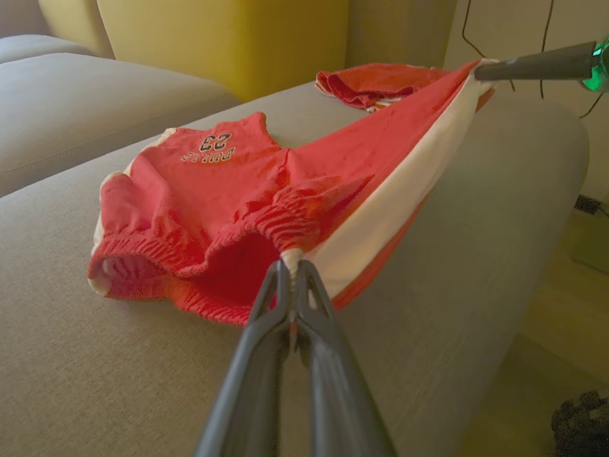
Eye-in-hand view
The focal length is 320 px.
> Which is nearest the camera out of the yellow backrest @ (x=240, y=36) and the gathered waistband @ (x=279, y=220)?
the gathered waistband
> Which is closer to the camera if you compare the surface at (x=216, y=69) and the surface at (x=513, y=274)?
the surface at (x=513, y=274)
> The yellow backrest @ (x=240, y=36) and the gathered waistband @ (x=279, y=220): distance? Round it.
about 79 cm
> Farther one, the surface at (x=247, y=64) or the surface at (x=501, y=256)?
the surface at (x=247, y=64)
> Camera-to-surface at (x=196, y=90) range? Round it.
about 76 cm
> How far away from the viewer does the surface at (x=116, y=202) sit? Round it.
about 22 cm
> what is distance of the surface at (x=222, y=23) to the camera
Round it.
about 78 cm
